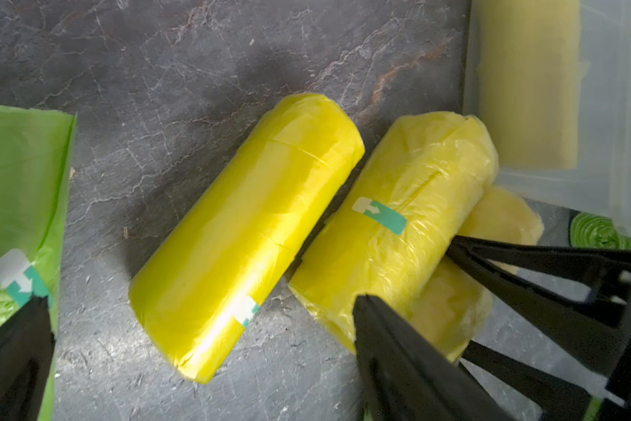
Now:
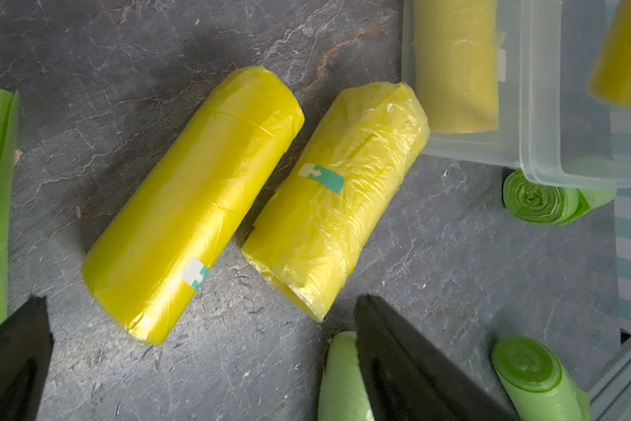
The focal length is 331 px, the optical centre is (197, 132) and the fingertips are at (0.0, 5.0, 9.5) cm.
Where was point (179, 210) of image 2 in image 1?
[230, 242]
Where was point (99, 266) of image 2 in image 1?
[148, 295]
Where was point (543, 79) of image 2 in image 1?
out of view
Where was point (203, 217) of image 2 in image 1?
[256, 252]
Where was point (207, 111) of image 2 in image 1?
[263, 139]
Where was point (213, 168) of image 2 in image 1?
[267, 201]
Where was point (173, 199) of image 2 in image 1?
[226, 231]
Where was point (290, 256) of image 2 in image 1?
[346, 300]
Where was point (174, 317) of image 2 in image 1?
[223, 356]
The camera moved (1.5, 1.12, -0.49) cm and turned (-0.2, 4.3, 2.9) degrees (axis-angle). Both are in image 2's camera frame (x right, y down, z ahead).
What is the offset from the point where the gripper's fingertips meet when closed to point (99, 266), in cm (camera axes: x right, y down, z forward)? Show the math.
Same point in image 1: (148, 295)
Lens distortion: small
With the camera's turn undone = (148, 295) rotated by (0.2, -4.3, -2.9) degrees = (131, 299)
Disparity in y = 299 − 266 = 33 px
Pixels from centre = 299 − 132 = 167 px
Depth = (focal length × move down − pixels from centre × move ahead) / disparity = (331 × 1.12 − 167 × (-0.49)) / 33 = (370.72 − (-81.83)) / 33 = 452.55 / 33 = 13.7 cm
Right of the camera ≈ -4.1 cm
Down from the camera ≈ 5.2 cm
Offset = (right, down, depth) − fingertips = (-4.1, 5.2, 13.7) − (0.0, 5.0, 9.5) = (-4.1, 0.2, 4.2) cm
Between the fingers? no
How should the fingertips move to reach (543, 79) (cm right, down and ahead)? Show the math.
Same point in image 1: out of view, so can't triangulate
Depth by eye ≈ 18.9 cm
Right of the camera = (x − centre x) × depth / focal length = (543 − 197) × 18.9 / 331 = 19.8 cm
Down from the camera = (y − centre y) × depth / focal length = (79 − 132) × 18.9 / 331 = -3.0 cm
Offset = (right, down, depth) − fingertips = (19.8, -3.0, 18.9) − (0.0, 5.0, 9.5) = (19.8, -8.0, 9.4) cm
Between the fingers? no
